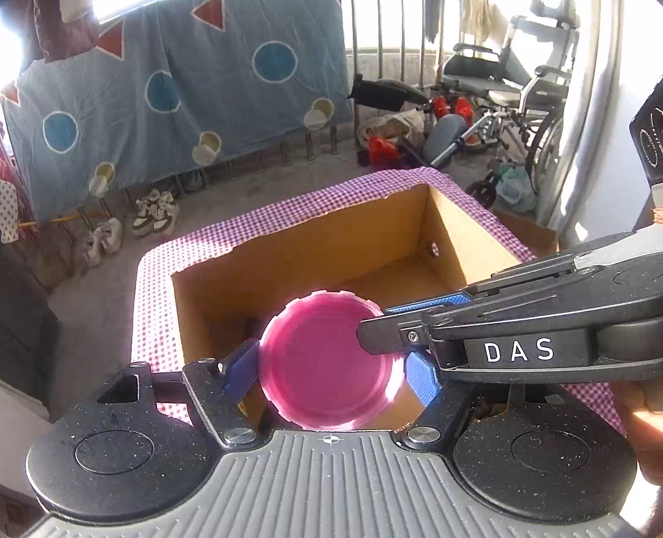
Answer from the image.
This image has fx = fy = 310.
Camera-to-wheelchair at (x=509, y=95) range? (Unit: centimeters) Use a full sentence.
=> The wheelchair at (x=509, y=95) lies at roughly 87.7 cm from the camera.
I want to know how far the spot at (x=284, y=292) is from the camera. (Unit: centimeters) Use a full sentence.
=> From the look of it, the spot at (x=284, y=292) is 34.3 cm from the camera.
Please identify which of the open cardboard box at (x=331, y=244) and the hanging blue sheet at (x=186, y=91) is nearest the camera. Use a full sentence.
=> From the camera's viewpoint, the closer of the open cardboard box at (x=331, y=244) and the hanging blue sheet at (x=186, y=91) is the open cardboard box.
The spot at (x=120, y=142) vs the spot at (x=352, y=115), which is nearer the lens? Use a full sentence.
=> Weighing the spot at (x=120, y=142) against the spot at (x=352, y=115) for camera distance, the nearer is the spot at (x=120, y=142).
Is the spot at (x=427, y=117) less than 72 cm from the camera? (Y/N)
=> N
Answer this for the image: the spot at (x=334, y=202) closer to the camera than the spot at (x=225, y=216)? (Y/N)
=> Y
